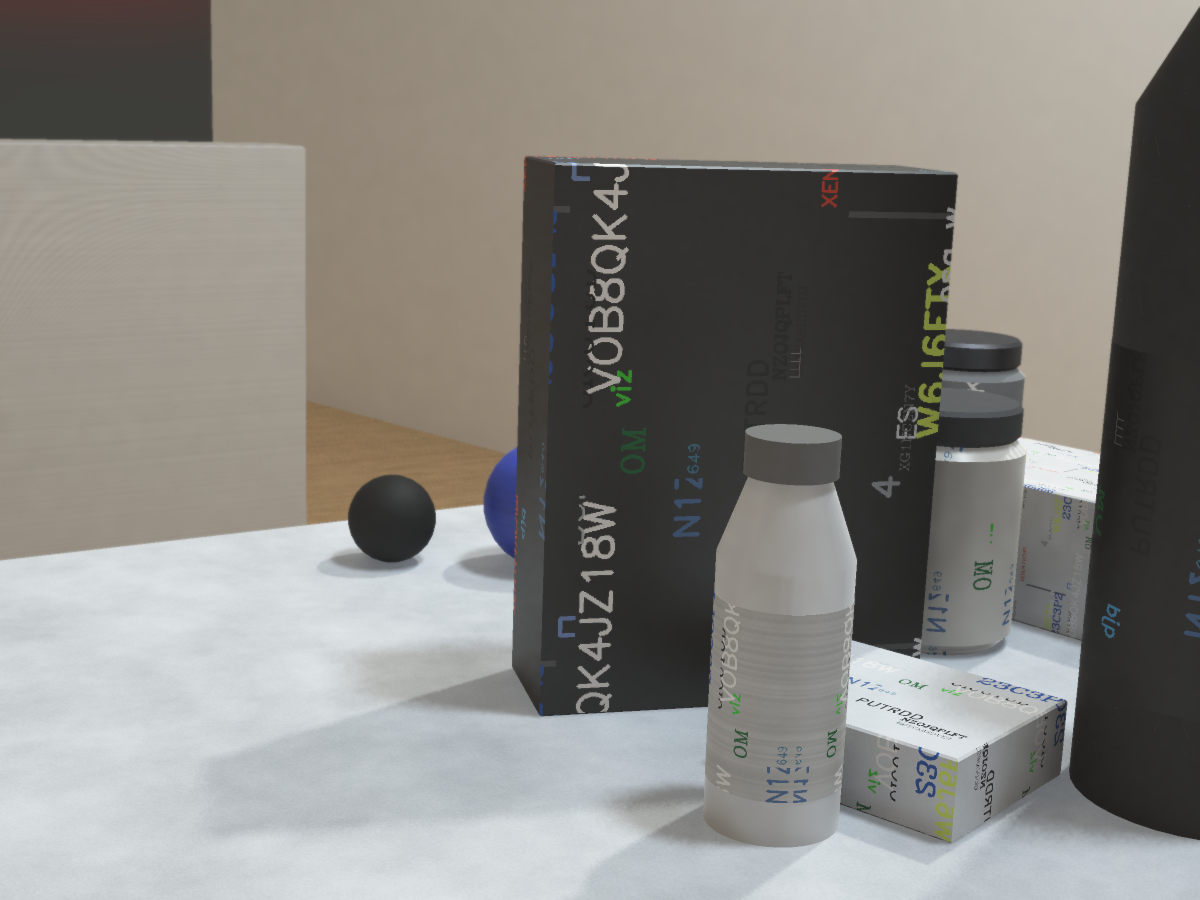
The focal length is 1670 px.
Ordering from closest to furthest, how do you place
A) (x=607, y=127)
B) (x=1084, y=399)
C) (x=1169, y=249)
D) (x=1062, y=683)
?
(x=1169, y=249) < (x=1062, y=683) < (x=1084, y=399) < (x=607, y=127)

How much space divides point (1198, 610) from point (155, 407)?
2531 millimetres

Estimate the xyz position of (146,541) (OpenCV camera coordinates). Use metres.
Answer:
(-0.791, 0.160, 2.906)

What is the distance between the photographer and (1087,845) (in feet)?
1.750

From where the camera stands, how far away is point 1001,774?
55.0 cm

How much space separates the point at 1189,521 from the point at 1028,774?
0.346 feet

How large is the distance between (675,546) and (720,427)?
0.157 feet

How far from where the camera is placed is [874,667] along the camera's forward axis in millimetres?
607

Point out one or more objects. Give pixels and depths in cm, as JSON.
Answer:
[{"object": "box", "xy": [943, 743], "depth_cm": 53.8}]

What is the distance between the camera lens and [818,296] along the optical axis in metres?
0.617

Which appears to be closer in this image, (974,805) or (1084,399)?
(974,805)

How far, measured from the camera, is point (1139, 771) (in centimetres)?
54.7

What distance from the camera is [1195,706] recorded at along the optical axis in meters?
0.533

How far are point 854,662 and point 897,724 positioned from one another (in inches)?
2.41

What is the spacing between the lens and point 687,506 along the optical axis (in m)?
0.622

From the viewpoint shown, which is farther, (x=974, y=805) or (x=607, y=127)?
(x=607, y=127)

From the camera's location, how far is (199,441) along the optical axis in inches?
115.06

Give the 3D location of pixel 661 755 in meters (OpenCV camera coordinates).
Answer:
(0.022, 0.109, 0.594)
